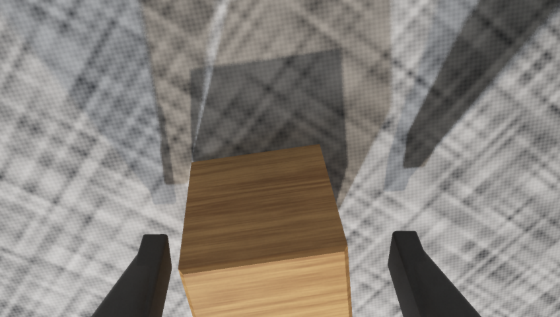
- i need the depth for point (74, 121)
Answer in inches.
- 6 inches
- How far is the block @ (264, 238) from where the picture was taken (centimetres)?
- 12 centimetres
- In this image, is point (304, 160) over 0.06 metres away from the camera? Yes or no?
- yes
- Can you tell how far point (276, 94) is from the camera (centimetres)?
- 14 centimetres
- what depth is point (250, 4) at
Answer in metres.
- 0.13 metres
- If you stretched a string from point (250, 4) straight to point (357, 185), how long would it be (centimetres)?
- 6 centimetres
